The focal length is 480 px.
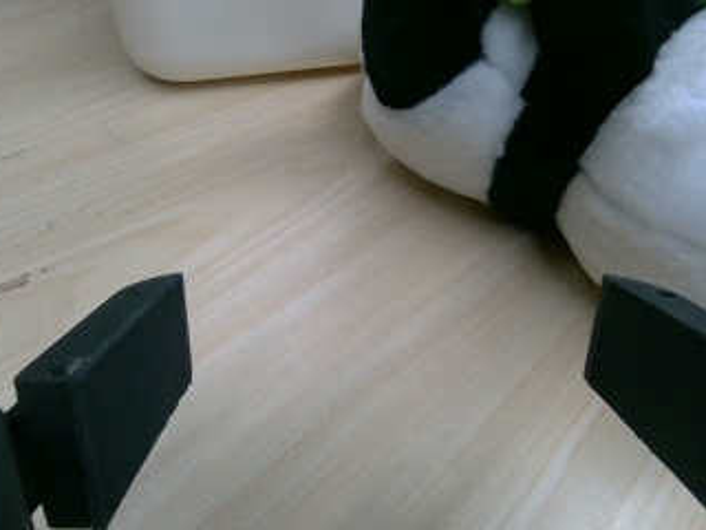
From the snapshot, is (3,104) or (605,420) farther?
(3,104)

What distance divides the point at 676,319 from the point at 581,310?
0.445 feet

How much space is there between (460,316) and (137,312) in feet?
0.453

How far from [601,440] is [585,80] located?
0.120 meters

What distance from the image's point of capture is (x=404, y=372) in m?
0.173

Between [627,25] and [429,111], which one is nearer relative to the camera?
[627,25]

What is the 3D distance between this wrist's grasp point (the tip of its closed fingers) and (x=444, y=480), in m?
0.073

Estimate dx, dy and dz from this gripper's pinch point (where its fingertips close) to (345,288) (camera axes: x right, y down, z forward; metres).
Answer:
(-0.011, 0.002, 0.082)

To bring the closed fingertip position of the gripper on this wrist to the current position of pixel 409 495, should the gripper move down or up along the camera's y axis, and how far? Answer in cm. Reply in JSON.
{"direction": "down", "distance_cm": 6.3}

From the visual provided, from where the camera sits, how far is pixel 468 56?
166 mm

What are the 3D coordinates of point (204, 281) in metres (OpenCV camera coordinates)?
(-0.060, 0.007, 0.192)

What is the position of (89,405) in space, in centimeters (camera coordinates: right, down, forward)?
(-3.6, 1.9, 6.4)

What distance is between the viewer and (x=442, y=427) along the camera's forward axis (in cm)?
16.1

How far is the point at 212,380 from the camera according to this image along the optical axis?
165mm

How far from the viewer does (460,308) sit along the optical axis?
194 millimetres

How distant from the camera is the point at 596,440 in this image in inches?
6.40

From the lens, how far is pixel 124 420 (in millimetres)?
73

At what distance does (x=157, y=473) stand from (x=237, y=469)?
0.024 metres

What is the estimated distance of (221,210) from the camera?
0.718 ft

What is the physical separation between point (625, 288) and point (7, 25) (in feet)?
1.320

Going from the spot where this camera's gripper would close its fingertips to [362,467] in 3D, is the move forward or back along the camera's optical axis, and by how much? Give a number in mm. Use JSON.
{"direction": "forward", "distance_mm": 36}

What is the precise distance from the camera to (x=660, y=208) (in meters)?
0.141

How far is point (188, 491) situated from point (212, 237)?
104mm

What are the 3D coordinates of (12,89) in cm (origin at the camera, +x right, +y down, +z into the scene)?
(-19.5, -10.0, 26.9)

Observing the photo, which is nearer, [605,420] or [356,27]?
[605,420]

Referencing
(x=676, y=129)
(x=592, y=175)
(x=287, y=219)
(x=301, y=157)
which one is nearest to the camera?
(x=676, y=129)

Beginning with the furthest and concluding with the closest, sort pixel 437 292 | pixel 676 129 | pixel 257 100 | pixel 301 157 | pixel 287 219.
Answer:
pixel 257 100
pixel 301 157
pixel 287 219
pixel 437 292
pixel 676 129
